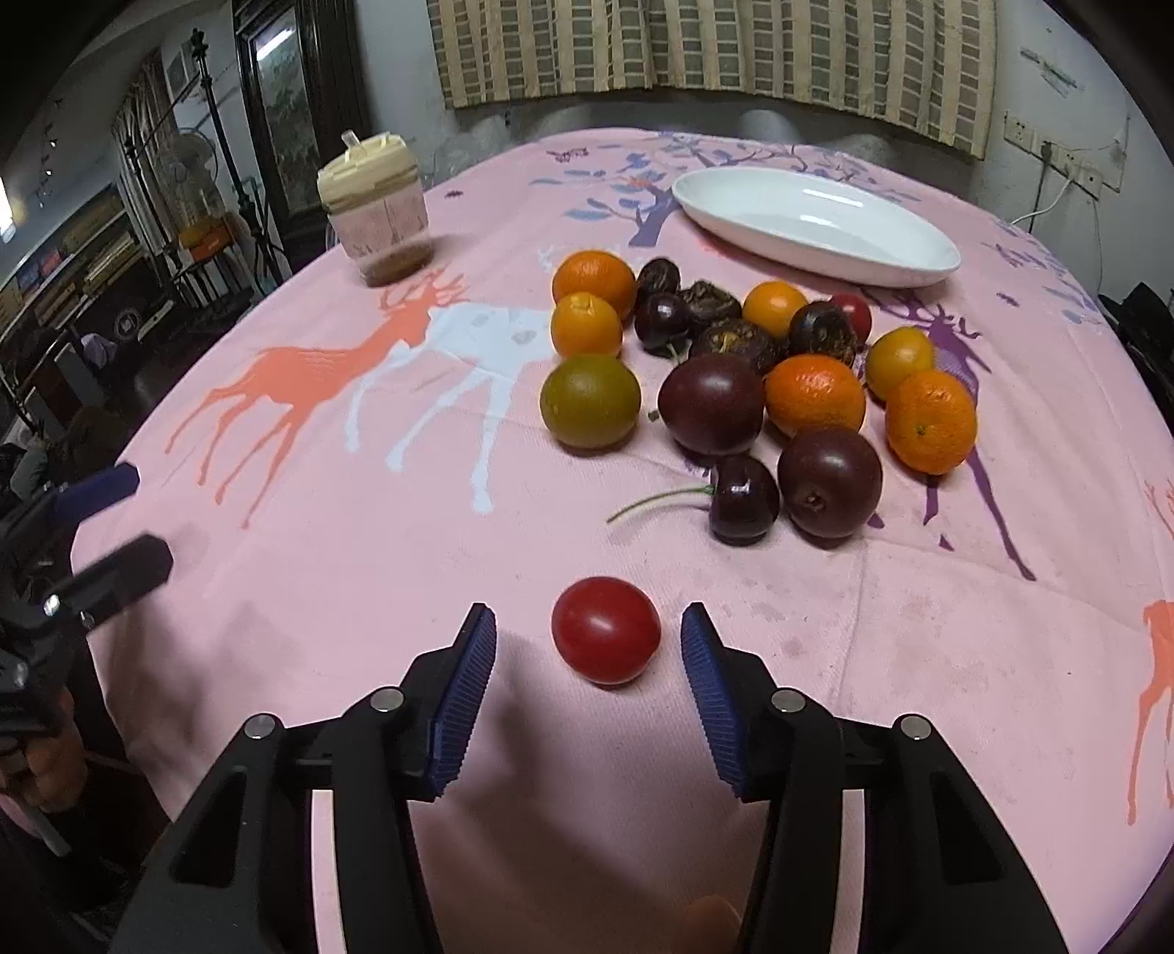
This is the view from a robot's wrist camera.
Input: Measuring in pixels up from the bottom edge of the photo, is the yellow-green fruit near (x=588, y=398) at a lesser height than the small red fruit near (x=605, y=624)?
Output: no
Input: To centre the white plate near (x=813, y=223) in the shot, which way should the camera pan, right or left?
Output: right
Input: In a 1x2 grid whose cells are indexed by increasing x, which cell contains the white plate near (x=813, y=223), column 0 or column 1?
Output: column 1
